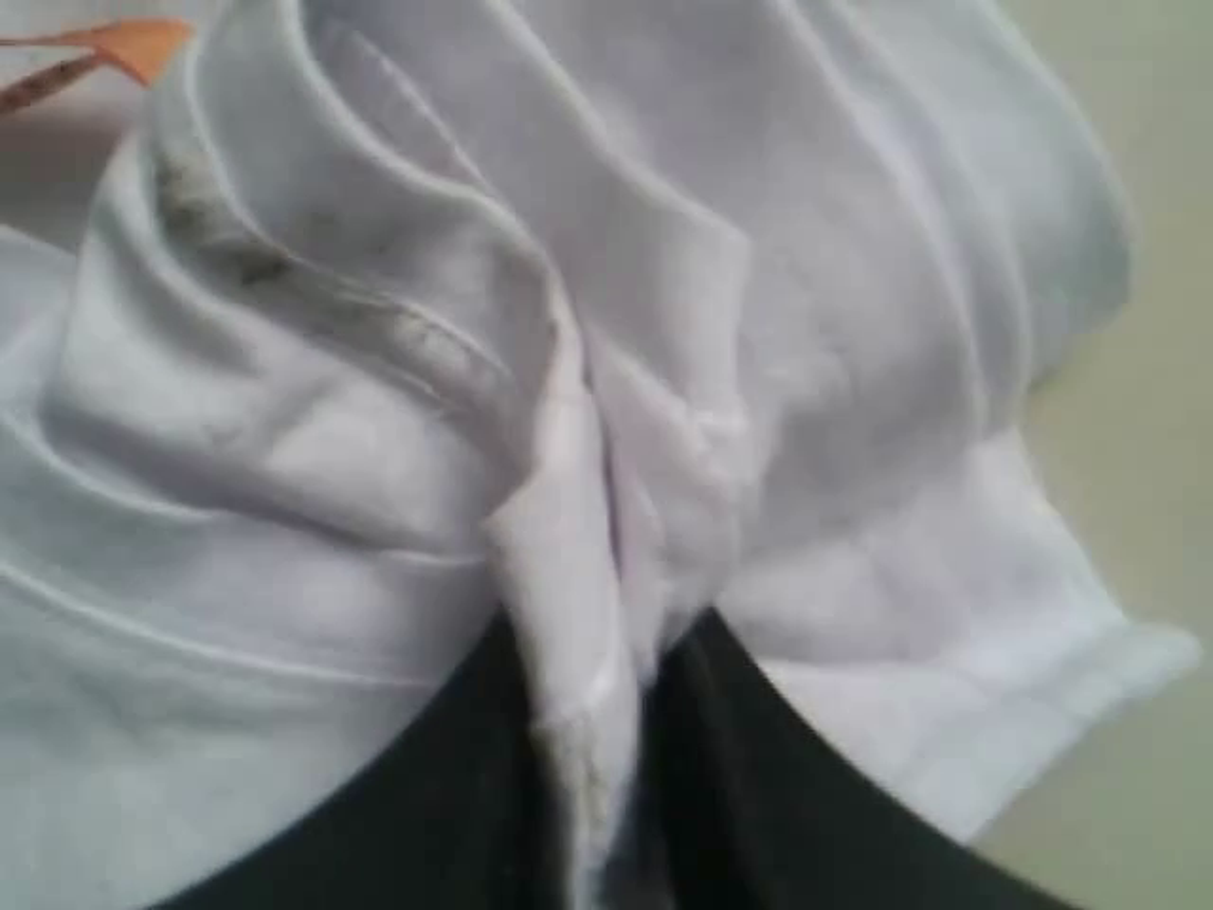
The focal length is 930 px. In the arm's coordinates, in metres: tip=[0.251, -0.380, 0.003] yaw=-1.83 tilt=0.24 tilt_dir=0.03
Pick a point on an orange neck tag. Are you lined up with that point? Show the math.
Orange neck tag: at (114, 46)
Spot straight below the gripper: (615, 661)
Offset right in the image ≈ -0.075 m
Offset up in the image ≈ 0.083 m
Image right, in the arm's axes = (cos(yaw), sin(yaw)) = (cos(-1.83), sin(-1.83)) = (-0.256, -0.967)
Image up, in the arm's axes = (-sin(yaw), cos(yaw)) = (0.967, -0.256)
Move = offset right * image right + offset up * image up = -0.075 * (-0.256, -0.967) + 0.083 * (0.967, -0.256) = (0.099, 0.051) m
Target = tip + move = (0.251, -0.380) + (0.099, 0.051) = (0.350, -0.329) m
Distance to move = sqrt(0.099^2 + 0.051^2) = 0.111 m
Lined up (within 0.02 m)? 0.111 >= 0.02, so no
